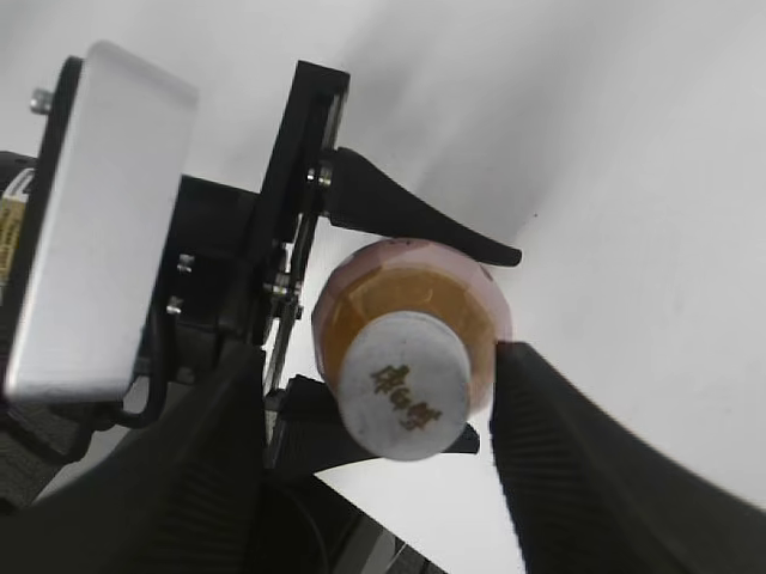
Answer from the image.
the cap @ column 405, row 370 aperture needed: 2.8 centimeters
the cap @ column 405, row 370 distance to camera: 12.3 centimeters
